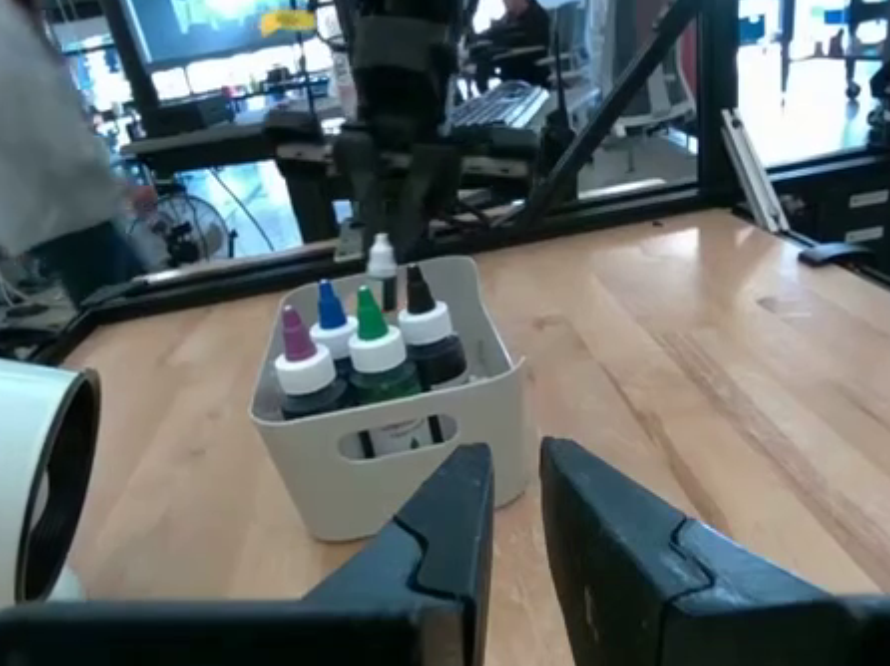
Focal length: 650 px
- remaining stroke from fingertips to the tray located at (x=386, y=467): 18cm
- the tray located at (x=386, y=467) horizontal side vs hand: left
